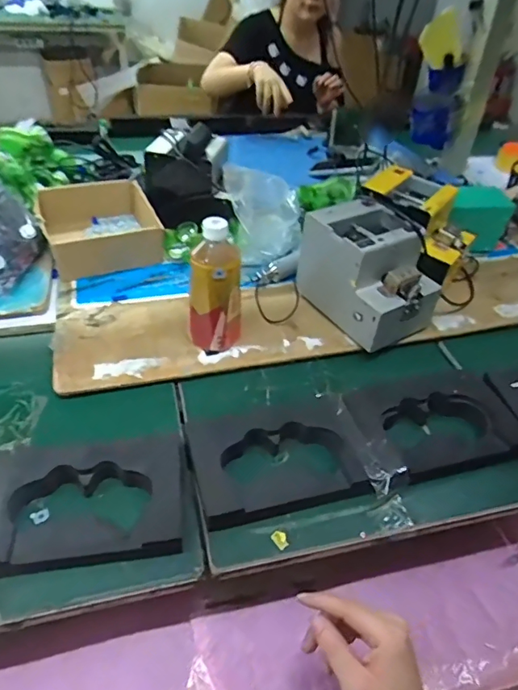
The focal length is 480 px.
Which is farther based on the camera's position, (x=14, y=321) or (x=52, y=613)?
(x=14, y=321)

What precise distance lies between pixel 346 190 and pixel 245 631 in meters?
0.790

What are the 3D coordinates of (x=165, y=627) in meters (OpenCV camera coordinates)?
(-0.099, 0.302, 0.516)

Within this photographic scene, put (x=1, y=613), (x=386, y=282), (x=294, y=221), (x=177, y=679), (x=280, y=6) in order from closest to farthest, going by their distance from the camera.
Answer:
(x=1, y=613), (x=177, y=679), (x=386, y=282), (x=294, y=221), (x=280, y=6)

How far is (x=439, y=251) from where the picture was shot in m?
0.792

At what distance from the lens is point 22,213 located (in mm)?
822

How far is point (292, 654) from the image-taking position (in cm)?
50.3

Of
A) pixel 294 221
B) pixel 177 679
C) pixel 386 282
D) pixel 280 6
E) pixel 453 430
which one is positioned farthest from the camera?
pixel 280 6

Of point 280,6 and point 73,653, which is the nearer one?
point 73,653

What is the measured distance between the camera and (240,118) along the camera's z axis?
1.506m

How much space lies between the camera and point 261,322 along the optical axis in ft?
2.507

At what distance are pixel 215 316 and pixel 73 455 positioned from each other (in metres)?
0.254

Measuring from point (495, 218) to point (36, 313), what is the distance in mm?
822

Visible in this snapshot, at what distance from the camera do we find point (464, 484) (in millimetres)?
562

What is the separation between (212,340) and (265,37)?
1267 mm

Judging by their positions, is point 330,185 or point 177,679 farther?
point 330,185

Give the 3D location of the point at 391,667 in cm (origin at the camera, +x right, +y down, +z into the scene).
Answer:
(10.8, 26.2, 39.2)

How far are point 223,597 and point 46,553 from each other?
202mm

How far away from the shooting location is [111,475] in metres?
0.547

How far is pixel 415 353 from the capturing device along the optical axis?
73.7cm

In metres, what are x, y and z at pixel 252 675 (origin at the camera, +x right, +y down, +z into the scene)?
(-0.006, 0.334, 0.490)

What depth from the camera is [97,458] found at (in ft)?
1.717

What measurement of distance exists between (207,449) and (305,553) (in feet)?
0.499
